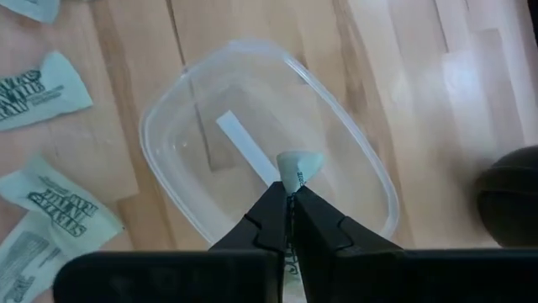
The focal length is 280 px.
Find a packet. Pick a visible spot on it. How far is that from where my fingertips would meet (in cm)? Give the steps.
Where the fingertips would meet: at (293, 196), depth ≈ 10.9 cm
Packet: at (44, 93), depth ≈ 14.5 cm
Forward = object depth - fingertip depth = 14.5 - 10.9 = 3.6 cm
Right of the fingertips ≈ -13.0 cm
Down from the fingertips ≈ -4.8 cm
Total distance = √(forward² + right² + down²) = √(3.6² + (-13.0)² + (-4.8)²) = 14.3 cm
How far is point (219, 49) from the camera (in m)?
0.182
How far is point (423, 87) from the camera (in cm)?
23.5
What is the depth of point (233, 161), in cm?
18.0
